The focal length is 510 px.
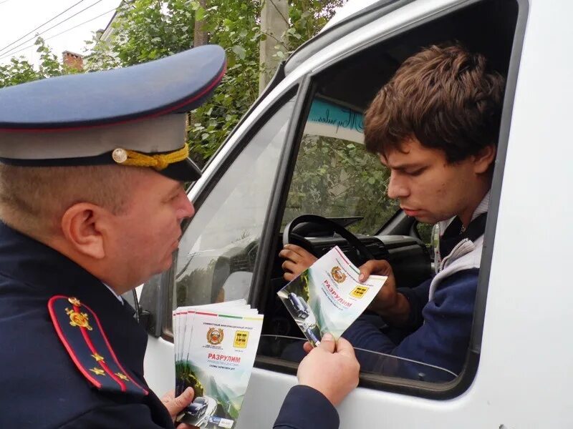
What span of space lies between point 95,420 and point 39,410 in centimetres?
8

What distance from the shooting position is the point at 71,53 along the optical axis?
26.5m

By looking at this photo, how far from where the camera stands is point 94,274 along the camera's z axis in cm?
104

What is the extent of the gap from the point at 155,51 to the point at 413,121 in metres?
7.34

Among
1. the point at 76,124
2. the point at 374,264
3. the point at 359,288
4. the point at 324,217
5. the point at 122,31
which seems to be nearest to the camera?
the point at 76,124

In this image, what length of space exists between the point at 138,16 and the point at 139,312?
8077 mm

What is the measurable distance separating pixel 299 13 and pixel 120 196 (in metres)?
4.01

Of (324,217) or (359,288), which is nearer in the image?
(359,288)

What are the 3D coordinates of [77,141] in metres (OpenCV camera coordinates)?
(-0.37, -0.13, 0.91)

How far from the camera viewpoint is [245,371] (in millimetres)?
1225

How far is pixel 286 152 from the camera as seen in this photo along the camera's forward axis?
152cm

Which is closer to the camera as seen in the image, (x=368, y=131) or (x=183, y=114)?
(x=183, y=114)

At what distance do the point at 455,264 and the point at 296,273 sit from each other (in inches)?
25.4

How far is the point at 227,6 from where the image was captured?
16.3ft

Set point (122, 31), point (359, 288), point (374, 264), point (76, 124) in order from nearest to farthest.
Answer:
1. point (76, 124)
2. point (359, 288)
3. point (374, 264)
4. point (122, 31)

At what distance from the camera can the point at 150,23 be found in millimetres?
8633

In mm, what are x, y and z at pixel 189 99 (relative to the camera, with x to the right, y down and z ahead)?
(-187, -223, 988)

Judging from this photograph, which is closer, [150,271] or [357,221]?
[150,271]

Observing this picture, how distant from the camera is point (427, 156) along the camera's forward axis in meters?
1.35

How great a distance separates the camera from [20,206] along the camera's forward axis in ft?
3.15

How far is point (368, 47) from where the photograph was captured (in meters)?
1.33

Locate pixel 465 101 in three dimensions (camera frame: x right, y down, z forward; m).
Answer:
(0.45, -0.29, 1.29)

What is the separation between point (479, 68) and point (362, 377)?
0.85 meters
